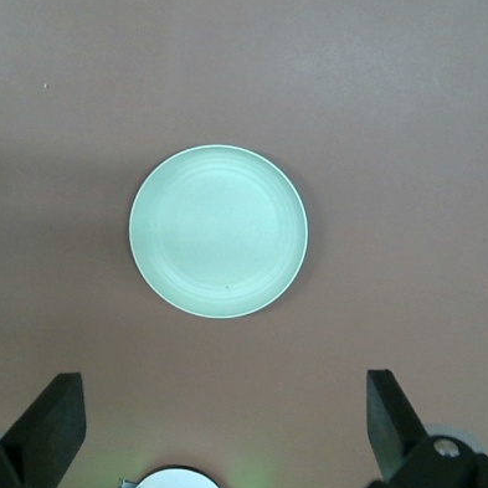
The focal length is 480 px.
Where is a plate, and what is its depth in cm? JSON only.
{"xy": [217, 215], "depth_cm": 61.6}
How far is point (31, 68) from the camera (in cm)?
59.2
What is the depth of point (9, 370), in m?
0.672
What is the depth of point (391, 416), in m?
0.120
